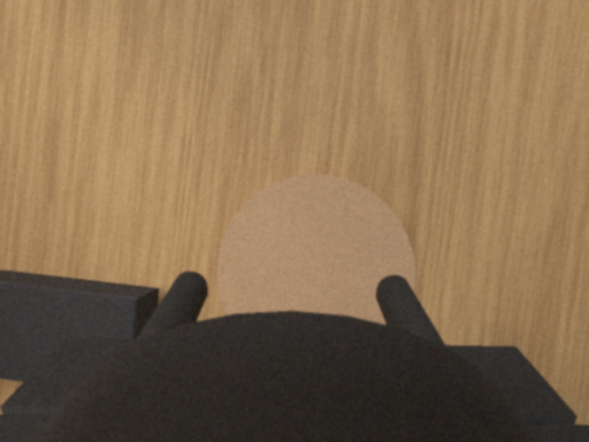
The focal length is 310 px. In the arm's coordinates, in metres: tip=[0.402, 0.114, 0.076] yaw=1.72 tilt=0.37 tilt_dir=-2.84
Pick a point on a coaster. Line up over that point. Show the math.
Coaster: at (312, 250)
Where the gripper would land: (298, 264)
Error right in the image ≈ 0.006 m
Error up in the image ≈ 0.007 m
Image right, in the arm's axes = (cos(yaw), sin(yaw)) = (cos(1.72), sin(1.72)) = (-0.149, 0.989)
Image up, in the arm's axes = (-sin(yaw), cos(yaw)) = (-0.989, -0.149)
Move = error right × image right + error up × image up = 0.006 × (-0.149, 0.989) + 0.007 × (-0.989, -0.149) = (-0.008, 0.005) m
New position = tip + move = (0.402, 0.114) + (-0.008, 0.005) = (0.394, 0.119) m
Distance to move = √((-0.008)² + 0.005²) = 0.009 m
Lined up before the move (within 0.02 m)? 0.009 < 0.02, so yes
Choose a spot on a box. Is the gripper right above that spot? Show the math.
Box: at (63, 314)
Where the gripper would land: (298, 264)
Error right in the image ≈ -0.107 m
Error up in the image ≈ -0.023 m
Image right, in the arm's axes = (cos(yaw), sin(yaw)) = (cos(1.72), sin(1.72)) = (-0.149, 0.989)
Image up, in the arm's axes = (-sin(yaw), cos(yaw)) = (-0.989, -0.149)
Move = error right × image right + error up × image up = -0.107 × (-0.149, 0.989) + (-0.023) × (-0.989, -0.149) = (0.039, -0.102) m
New position = tip + move = (0.402, 0.114) + (0.039, -0.102) = (0.441, 0.012) m
Distance to move = √(0.039² + (-0.102)²) = 0.109 m
Lined up (within 0.02 m)? 0.109 ≥ 0.02, so no
